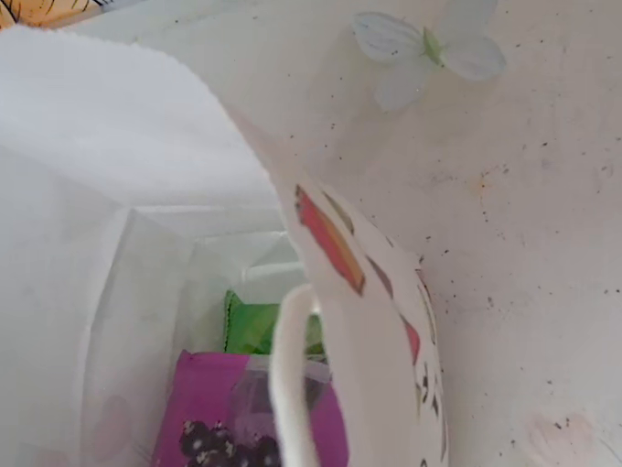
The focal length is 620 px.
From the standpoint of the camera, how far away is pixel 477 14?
411 mm

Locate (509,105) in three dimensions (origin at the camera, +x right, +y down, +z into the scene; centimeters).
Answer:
(12.6, -7.3, 37.7)

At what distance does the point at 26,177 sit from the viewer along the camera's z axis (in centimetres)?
22.5

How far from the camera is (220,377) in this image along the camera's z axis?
28.2 centimetres

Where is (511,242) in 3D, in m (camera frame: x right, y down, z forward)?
(0.118, 0.006, 0.346)

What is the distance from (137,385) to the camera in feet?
0.904

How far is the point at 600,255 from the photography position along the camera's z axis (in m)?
0.323

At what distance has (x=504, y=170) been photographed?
363 millimetres

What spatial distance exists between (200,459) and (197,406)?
0.022 m

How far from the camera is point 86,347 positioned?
0.845 ft

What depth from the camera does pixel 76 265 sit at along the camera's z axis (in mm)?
252

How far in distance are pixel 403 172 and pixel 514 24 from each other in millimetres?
118

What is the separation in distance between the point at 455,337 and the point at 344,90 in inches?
7.23

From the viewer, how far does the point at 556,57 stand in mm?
376

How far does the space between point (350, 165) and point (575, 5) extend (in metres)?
0.173

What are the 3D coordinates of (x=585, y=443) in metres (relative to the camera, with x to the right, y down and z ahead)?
(0.141, 0.101, 0.294)

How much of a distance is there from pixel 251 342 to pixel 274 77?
220 millimetres
